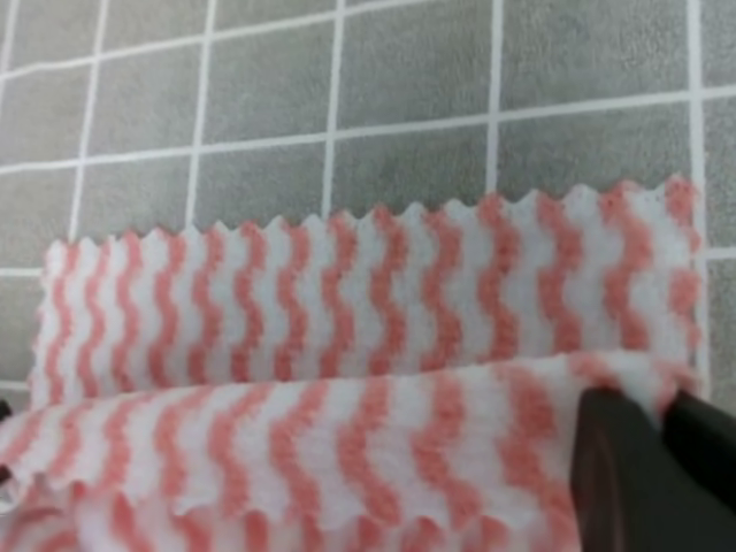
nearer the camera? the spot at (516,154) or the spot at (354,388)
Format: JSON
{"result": "spot at (354,388)"}
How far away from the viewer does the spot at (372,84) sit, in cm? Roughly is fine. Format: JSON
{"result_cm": 20}
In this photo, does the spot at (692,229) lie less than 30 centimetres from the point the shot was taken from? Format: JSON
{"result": true}
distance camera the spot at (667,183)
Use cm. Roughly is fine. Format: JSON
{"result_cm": 16}
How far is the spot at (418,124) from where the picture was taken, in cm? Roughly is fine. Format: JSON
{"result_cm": 19}
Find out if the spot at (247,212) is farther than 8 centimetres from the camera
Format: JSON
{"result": true}
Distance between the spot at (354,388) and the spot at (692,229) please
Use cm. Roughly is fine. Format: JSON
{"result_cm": 9}
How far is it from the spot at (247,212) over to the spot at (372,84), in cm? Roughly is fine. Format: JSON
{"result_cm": 5}
